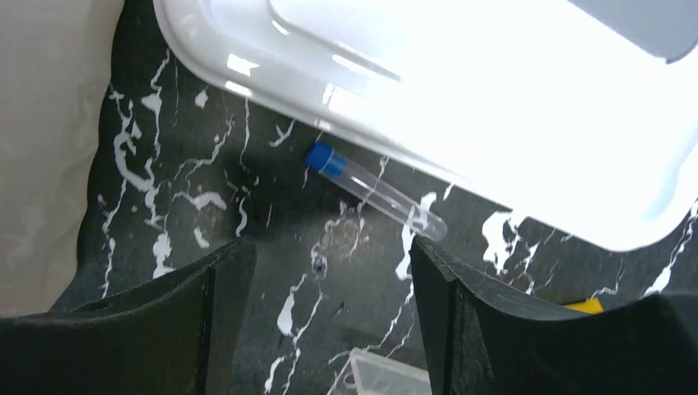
<question>Compared with the point at (506, 243), is the point at (84, 264) farther from the camera? (yes/no)</question>
<answer>no</answer>
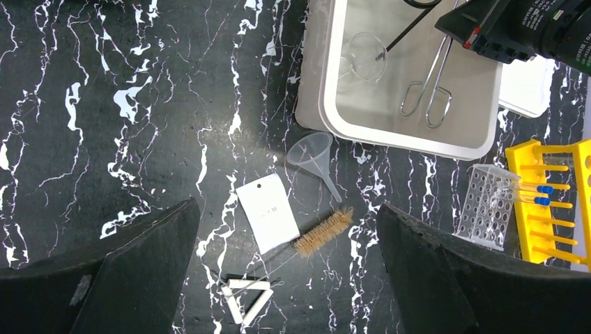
<question>Compared with the point at (236, 270), is the point at (498, 224) farther from the camera? (yes/no)</question>
<answer>yes</answer>
